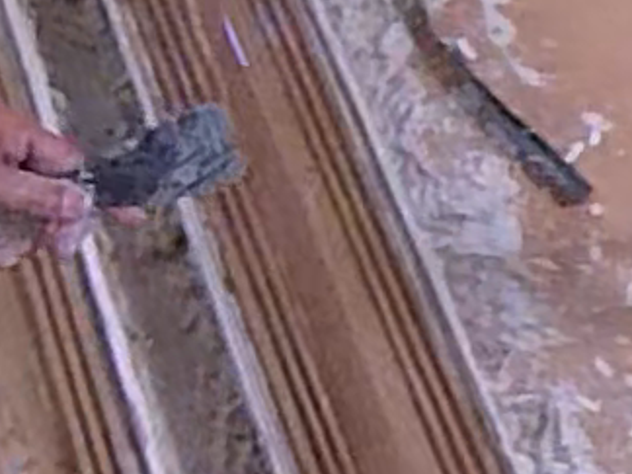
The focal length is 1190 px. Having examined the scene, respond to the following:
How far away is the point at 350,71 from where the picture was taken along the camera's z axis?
0.79 m

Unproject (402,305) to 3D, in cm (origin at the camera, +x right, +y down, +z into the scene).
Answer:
(5.2, 4.1, 71.3)

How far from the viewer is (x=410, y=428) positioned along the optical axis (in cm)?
68.5

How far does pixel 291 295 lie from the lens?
2.352 ft

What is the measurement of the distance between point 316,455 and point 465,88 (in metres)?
0.28

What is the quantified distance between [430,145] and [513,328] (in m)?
0.14

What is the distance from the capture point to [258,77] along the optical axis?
764mm

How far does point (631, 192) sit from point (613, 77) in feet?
0.30

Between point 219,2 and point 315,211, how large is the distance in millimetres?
163

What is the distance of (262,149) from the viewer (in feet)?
2.44

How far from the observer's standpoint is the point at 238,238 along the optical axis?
0.73m

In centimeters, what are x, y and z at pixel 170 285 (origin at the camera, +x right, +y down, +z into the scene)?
(-9.3, 3.1, 76.8)

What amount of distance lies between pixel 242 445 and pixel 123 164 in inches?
8.37

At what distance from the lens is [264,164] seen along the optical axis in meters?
0.74

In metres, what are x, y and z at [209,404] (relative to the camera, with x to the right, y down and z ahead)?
(-0.064, 0.102, 0.728)

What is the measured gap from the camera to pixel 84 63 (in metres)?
0.82

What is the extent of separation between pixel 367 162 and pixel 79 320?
20.0cm

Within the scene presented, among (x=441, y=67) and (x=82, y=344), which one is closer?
(x=82, y=344)

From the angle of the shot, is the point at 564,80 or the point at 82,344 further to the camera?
the point at 564,80

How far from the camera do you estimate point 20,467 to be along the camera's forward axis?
2.240 feet
